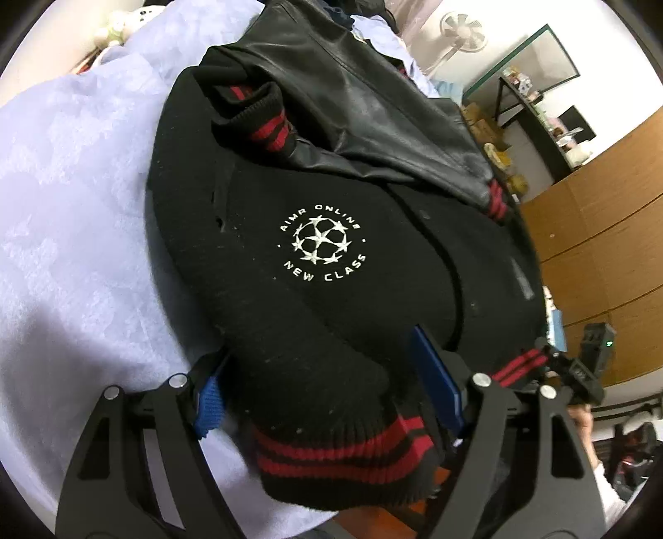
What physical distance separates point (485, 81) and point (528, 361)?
2.099 metres

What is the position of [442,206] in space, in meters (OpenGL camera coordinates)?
(0.132, 0.077, -0.284)

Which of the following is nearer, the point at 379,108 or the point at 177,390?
the point at 177,390

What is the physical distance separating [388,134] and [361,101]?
0.061 meters

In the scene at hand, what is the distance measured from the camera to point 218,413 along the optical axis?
7.4 centimetres

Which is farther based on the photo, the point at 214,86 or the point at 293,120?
the point at 293,120

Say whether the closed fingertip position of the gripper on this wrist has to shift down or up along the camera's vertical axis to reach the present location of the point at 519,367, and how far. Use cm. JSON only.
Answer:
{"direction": "down", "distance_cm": 8.5}

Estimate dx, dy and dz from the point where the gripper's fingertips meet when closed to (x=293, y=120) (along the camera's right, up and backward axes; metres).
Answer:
(-0.041, 0.193, -0.106)

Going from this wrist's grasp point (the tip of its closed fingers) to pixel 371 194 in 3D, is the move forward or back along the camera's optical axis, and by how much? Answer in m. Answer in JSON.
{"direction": "forward", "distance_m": 0.097}

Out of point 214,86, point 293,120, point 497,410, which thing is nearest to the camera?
point 497,410

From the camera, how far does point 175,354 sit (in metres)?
0.090

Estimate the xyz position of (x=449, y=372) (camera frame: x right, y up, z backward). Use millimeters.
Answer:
(41, -36, -79)

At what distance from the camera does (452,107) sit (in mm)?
418

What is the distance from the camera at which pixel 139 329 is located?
8.0cm

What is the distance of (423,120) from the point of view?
329 millimetres

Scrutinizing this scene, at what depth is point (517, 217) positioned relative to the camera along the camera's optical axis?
0.349m

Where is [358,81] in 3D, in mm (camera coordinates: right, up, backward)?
(36, 268, -293)

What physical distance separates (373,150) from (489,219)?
0.689ft

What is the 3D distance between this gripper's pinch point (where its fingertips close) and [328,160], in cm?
18.4

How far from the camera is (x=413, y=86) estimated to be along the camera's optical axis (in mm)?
315

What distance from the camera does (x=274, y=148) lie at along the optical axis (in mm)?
196

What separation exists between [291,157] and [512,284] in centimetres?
28.4

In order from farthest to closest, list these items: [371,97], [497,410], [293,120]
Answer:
[371,97]
[293,120]
[497,410]

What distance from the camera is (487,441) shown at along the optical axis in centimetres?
4.7

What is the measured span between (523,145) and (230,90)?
2.329 m

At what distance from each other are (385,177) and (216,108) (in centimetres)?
19.5

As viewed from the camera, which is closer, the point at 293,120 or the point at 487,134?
the point at 293,120
